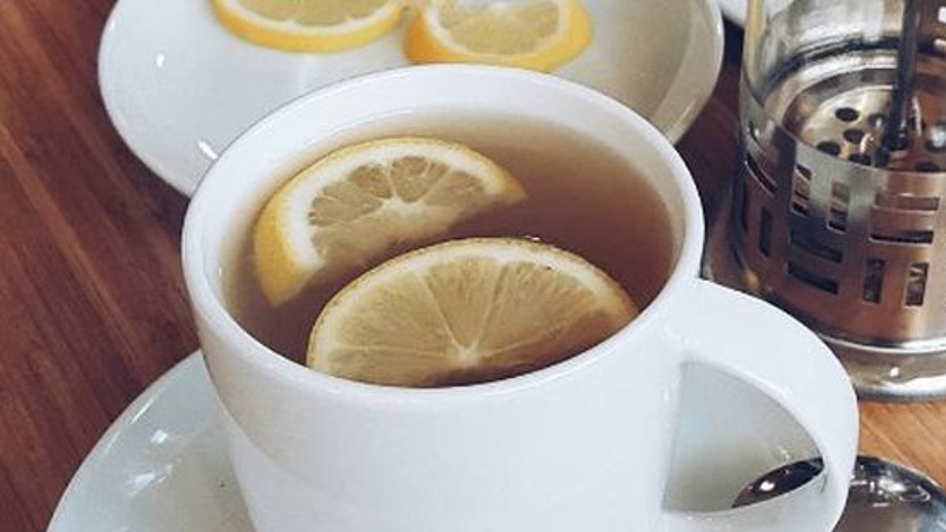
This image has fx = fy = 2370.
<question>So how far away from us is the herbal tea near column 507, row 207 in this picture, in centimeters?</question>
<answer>approximately 44.1 cm</answer>
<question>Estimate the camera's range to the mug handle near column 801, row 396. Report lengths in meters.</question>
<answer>approximately 0.394 m</answer>
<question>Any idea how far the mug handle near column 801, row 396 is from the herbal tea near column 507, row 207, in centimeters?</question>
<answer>approximately 7.7 cm</answer>
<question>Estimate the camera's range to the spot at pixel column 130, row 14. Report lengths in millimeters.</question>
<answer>approximately 598 mm</answer>
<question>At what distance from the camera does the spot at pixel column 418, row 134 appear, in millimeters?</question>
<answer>approximately 439 mm</answer>
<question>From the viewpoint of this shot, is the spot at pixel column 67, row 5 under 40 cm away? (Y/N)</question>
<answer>N</answer>
